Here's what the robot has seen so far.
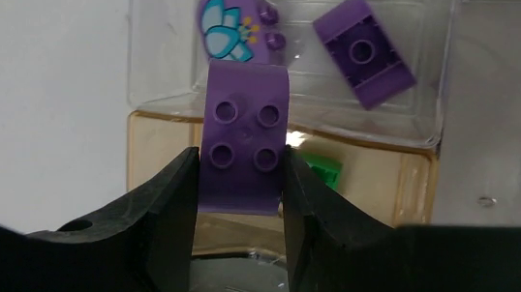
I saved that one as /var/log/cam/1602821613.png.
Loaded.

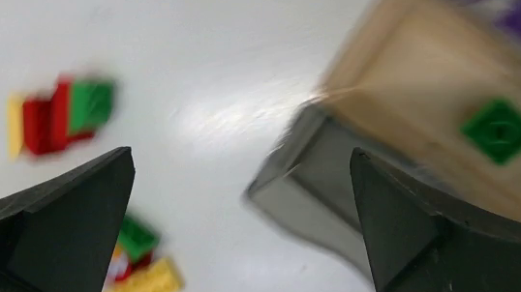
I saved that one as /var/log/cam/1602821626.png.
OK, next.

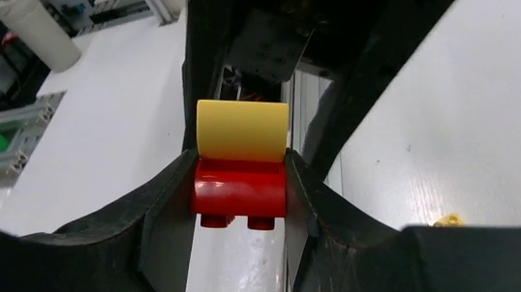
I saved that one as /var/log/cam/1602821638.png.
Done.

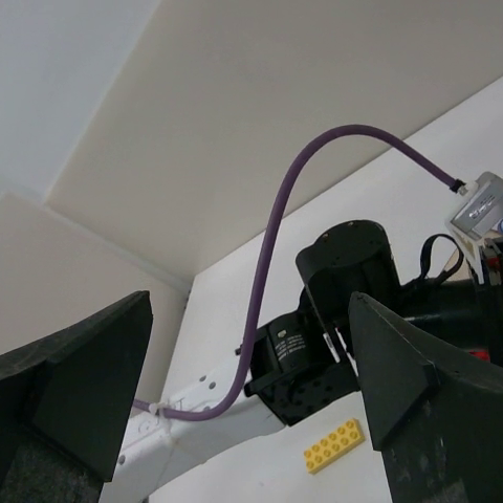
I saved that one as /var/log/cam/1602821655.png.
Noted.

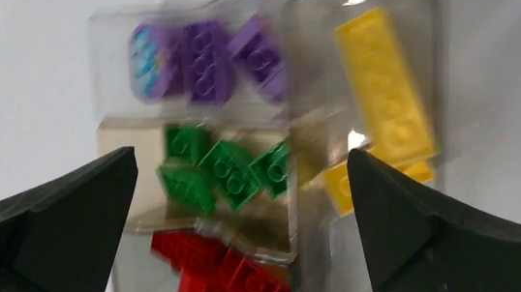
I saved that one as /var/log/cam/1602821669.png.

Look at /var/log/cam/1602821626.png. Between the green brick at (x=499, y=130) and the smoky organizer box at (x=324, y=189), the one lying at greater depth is the smoky organizer box.
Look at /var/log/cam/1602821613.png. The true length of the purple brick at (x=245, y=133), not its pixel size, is 5.7 centimeters.
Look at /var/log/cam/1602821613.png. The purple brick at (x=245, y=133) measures 3.0 centimeters across.
